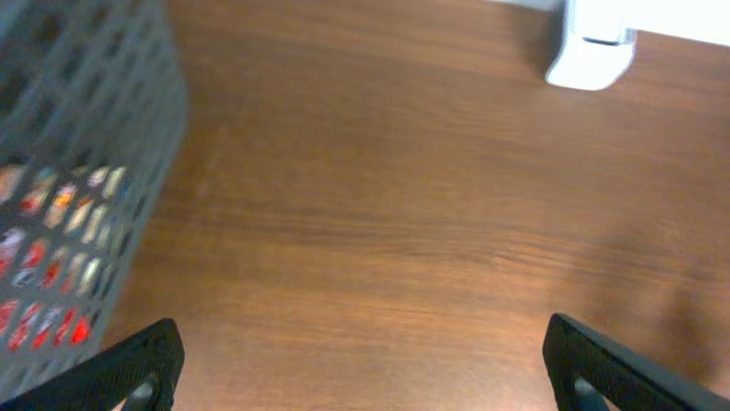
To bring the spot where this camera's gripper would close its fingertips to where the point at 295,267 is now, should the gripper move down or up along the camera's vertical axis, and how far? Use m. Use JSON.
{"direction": "down", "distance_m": 0.033}

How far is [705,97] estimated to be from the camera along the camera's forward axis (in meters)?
0.584

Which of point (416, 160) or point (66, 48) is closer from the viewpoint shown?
point (66, 48)

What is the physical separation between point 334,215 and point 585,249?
0.317 m

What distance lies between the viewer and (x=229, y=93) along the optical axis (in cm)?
46.1

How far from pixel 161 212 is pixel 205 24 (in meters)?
0.266

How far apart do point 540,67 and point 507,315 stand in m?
0.372

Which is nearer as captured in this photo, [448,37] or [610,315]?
[610,315]

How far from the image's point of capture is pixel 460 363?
0.394 m

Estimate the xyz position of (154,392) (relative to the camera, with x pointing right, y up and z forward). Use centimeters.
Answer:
(-4.8, -4.2, 8.4)

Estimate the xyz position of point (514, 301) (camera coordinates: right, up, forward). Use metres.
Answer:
(0.172, -0.110, 0.426)

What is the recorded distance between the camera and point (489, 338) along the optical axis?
1.337 ft

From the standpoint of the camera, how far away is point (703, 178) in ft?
1.734

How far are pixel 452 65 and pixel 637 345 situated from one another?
0.425 meters

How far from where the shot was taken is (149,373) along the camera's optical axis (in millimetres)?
81

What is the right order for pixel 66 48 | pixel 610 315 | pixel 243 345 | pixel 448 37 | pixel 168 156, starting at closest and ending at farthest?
pixel 66 48 < pixel 243 345 < pixel 168 156 < pixel 610 315 < pixel 448 37

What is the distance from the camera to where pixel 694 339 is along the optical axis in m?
0.443

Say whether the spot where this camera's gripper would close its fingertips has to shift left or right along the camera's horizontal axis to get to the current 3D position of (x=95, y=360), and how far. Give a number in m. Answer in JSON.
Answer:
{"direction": "left", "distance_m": 0.052}

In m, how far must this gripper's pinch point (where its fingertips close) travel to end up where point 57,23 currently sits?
0.222

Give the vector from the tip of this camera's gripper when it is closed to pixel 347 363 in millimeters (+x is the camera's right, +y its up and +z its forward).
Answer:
(-18, -127, 282)

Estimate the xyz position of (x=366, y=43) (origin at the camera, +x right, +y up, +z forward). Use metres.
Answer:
(0.001, 0.228, 0.520)

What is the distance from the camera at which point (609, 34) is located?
498mm

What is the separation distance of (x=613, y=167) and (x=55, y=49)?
1.965ft

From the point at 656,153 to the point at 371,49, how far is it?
43.8 centimetres

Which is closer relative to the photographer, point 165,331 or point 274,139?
point 165,331

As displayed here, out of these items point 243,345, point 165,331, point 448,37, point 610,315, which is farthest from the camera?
point 448,37

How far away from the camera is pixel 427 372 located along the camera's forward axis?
15.21 inches
